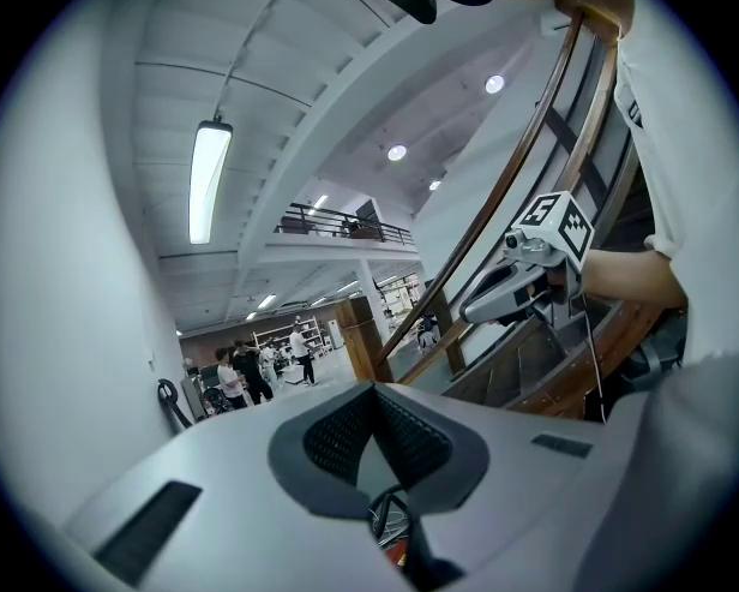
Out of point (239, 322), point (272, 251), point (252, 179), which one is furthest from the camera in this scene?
point (239, 322)

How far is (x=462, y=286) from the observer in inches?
76.96

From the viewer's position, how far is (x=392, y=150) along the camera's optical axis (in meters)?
3.953

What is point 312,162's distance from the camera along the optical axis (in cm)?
118.2

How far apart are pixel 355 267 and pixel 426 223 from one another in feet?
7.686

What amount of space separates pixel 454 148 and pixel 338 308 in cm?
710.0

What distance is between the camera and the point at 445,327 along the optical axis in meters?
2.062

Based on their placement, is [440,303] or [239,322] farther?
[239,322]

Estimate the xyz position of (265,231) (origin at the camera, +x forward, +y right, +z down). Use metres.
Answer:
(1.815, -1.159, -0.726)

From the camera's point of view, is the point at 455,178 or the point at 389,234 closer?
the point at 455,178

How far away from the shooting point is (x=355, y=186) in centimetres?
521.9

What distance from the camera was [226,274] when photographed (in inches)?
112.18

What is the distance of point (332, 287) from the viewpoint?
17.641ft

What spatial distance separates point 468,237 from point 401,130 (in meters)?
5.414

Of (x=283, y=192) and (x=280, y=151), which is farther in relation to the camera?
(x=283, y=192)

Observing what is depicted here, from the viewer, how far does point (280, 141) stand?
1.053m

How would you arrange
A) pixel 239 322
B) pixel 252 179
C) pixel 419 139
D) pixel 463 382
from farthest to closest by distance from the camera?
pixel 239 322 → pixel 419 139 → pixel 252 179 → pixel 463 382

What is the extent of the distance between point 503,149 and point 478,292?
2251 millimetres

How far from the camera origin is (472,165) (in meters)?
1.560

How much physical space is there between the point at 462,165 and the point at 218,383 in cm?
620.1

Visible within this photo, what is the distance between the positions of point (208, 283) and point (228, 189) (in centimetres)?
249.9

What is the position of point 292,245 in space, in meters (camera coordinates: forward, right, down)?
(2.862, -1.296, -0.847)

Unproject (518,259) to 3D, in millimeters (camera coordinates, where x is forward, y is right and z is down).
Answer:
(190, 189, -46)
